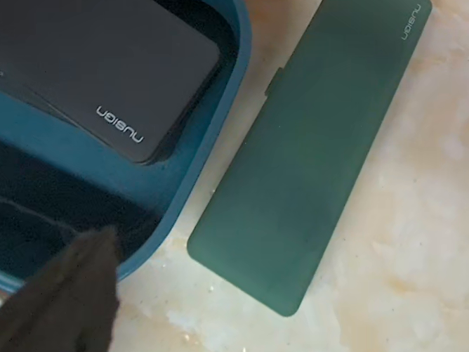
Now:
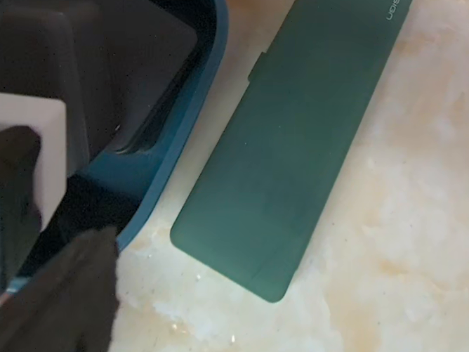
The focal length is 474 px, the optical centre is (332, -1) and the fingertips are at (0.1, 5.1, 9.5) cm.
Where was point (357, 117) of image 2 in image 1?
[371, 134]
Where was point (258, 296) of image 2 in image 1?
[271, 310]
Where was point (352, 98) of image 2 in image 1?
[366, 116]
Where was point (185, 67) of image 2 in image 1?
[206, 80]
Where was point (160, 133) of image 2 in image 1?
[178, 144]
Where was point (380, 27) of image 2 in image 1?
[395, 46]
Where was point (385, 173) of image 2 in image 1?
[396, 190]
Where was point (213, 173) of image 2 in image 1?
[229, 185]
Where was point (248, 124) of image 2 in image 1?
[265, 138]
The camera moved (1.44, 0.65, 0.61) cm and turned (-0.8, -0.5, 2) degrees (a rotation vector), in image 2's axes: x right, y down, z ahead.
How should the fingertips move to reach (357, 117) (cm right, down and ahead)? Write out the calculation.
Same point in image 1: (371, 134)
Lens distortion: small
With the camera's turn undone = (371, 134) rotated by (0.8, 0.5, -2) degrees = (380, 125)
Shift in x = 380 - 357 = 23 px
Pixels from centre = 380 - 332 = 48 px
Depth = (focal length · move right - pixels from centre · move ahead) / shift = (474 · 1.44 - 48 · 0.61) / 23 = (682.56 - 29.28) / 23 = 653.28 / 23 = 28.4 cm
Right of the camera ≈ 1.5 cm
Down from the camera ≈ 6.6 cm
Offset = (right, down, depth) - fingertips = (1.5, 6.6, 28.4) - (0.1, 5.1, 9.5) = (1.4, 1.5, 18.9) cm
Between the fingers? no
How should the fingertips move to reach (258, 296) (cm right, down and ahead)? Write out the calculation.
Same point in image 1: (271, 310)
Lens distortion: small
With the camera's turn undone = (271, 310) rotated by (0.8, 0.5, -2) degrees = (286, 302)
Shift in x = 286 - 258 = 28 px
Pixels from centre = 286 - 332 = -46 px
Depth = (focal length · move right - pixels from centre · move ahead) / shift = (474 · 1.44 - (-46) · 0.61) / 28 = (682.56 - (-28.06)) / 28 = 710.62 / 28 = 25.4 cm
Right of the camera ≈ -4.0 cm
Down from the camera ≈ 14.9 cm
Offset = (right, down, depth) - fingertips = (-4.0, 14.9, 25.4) - (0.1, 5.1, 9.5) = (-4.1, 9.8, 15.9) cm
Between the fingers? no
